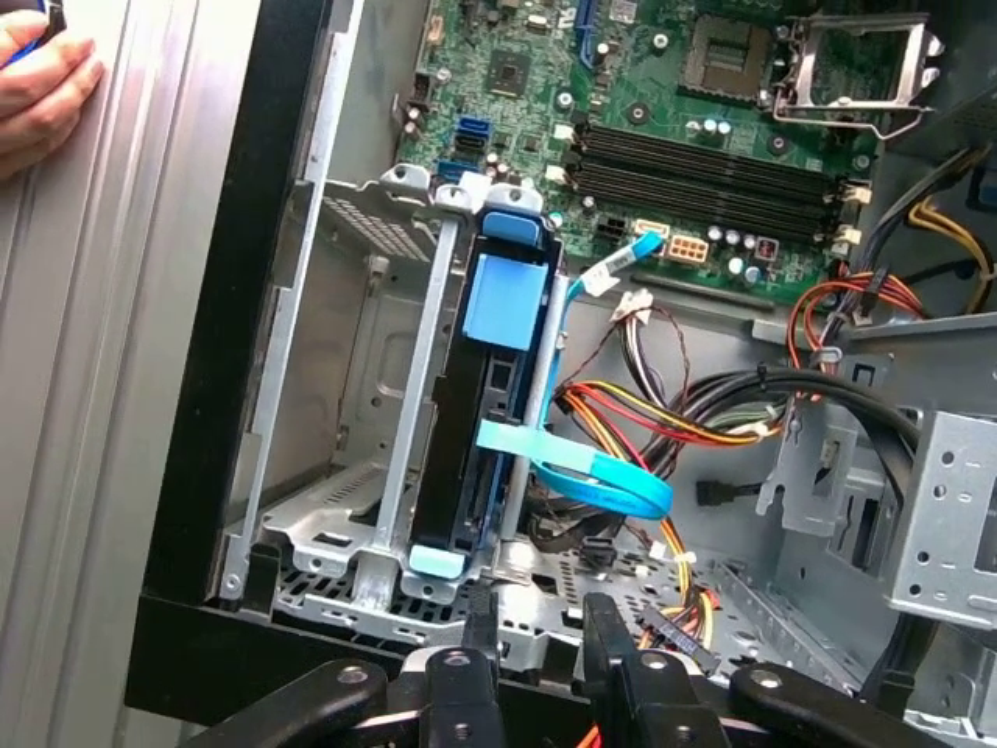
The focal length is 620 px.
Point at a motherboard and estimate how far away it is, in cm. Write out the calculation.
Pixel: (628, 108)
Endpoints: (399, 153), (874, 153)
Apparent span = 874 - 399 = 475 px
Actual span ≈ 25.0 cm
Depth = focal length × actual span / apparent span = 620 × 25.0 / 475 = 32.6 cm
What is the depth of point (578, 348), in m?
0.34
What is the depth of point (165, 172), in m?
0.35
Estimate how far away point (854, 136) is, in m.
0.32
